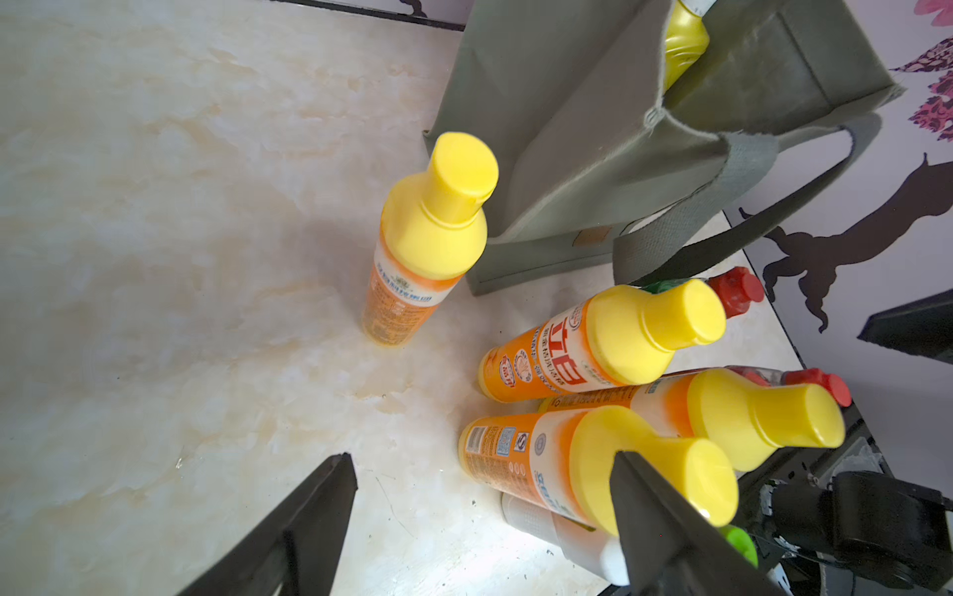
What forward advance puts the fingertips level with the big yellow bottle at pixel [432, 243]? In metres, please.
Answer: The big yellow bottle at pixel [432, 243] is 0.082 m ahead.
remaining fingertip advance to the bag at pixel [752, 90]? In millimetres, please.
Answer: 278 mm more.
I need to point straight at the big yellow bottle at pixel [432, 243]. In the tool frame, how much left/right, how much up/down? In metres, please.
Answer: The sideways and vertical offset from the gripper's axis to the big yellow bottle at pixel [432, 243] is 0.022 m left and 0.036 m up.
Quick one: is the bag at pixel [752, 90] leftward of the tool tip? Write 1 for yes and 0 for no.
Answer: 0
